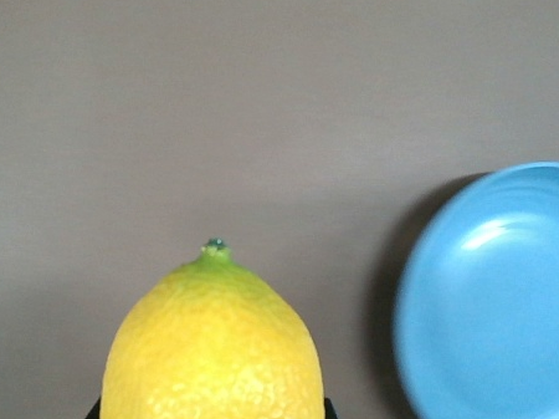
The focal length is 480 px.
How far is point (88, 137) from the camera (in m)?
0.27
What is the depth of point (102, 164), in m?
0.27
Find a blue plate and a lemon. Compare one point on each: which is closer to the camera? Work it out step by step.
Blue plate: pixel (517, 312), depth ≈ 31.9 cm
Lemon: pixel (213, 415), depth ≈ 11.4 cm
Depths: 11.4 < 31.9
Closer: lemon
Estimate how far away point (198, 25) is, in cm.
27.5
